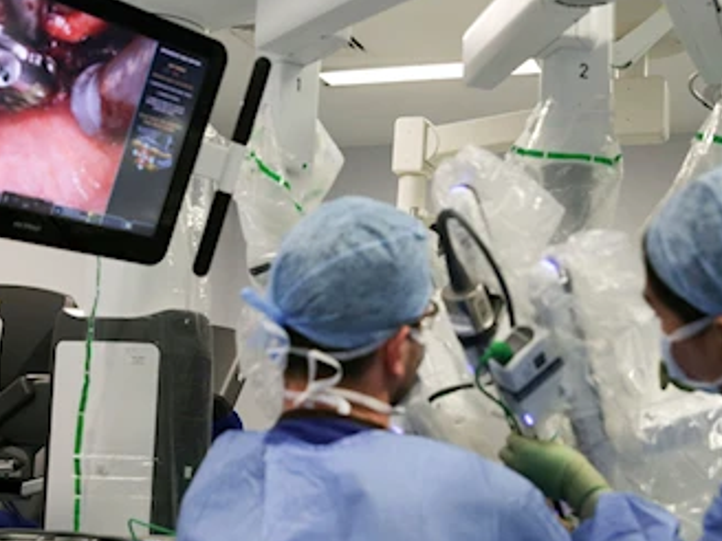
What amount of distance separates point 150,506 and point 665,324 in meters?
1.02

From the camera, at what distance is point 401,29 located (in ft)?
16.2

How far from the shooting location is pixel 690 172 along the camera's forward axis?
1.76 meters

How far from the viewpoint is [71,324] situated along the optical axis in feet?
6.36

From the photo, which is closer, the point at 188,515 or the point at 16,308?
the point at 188,515

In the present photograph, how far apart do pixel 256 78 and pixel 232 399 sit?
1312 mm

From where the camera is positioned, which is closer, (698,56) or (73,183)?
(73,183)

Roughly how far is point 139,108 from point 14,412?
737mm

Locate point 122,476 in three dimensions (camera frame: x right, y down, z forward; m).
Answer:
(-0.43, 0.37, 1.87)

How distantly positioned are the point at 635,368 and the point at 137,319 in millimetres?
906

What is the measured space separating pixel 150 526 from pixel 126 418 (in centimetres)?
20

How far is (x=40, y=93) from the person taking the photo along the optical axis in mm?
1440

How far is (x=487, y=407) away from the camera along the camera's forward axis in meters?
1.61

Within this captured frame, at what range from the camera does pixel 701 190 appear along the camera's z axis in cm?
127

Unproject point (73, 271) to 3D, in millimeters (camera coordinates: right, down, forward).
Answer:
(-1632, 6, 5829)

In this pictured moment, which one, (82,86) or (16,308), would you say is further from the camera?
(16,308)

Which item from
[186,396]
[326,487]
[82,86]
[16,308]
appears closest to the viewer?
[326,487]

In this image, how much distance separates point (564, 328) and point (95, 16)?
2.61 feet

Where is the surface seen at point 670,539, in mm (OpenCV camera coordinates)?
(381, 333, 1285)

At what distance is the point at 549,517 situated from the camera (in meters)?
1.27

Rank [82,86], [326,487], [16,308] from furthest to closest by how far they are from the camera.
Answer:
[16,308] → [82,86] → [326,487]

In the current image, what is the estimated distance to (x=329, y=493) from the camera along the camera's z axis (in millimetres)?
1223

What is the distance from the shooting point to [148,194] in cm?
159
